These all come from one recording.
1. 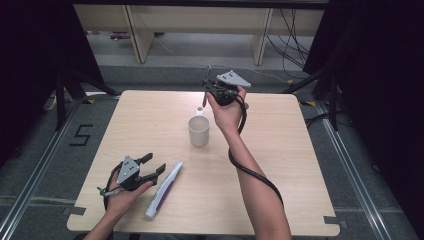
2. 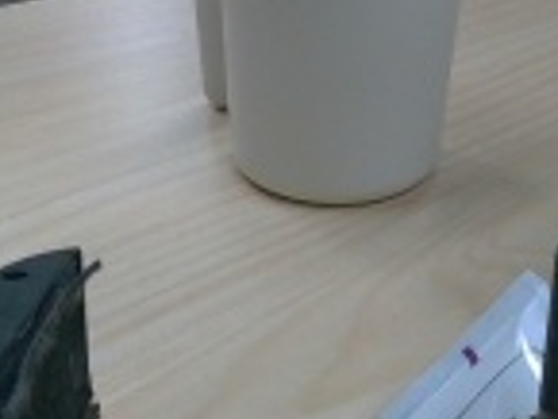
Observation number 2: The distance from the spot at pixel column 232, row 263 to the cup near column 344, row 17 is 73 millimetres.
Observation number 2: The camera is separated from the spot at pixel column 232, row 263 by 230 millimetres.
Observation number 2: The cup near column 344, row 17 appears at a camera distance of 224 millimetres.
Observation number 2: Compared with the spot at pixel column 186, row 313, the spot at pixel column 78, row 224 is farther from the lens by 39 millimetres.
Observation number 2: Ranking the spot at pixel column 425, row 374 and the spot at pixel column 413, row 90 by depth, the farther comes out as the spot at pixel column 413, row 90.
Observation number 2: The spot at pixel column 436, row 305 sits 212 millimetres from the camera.
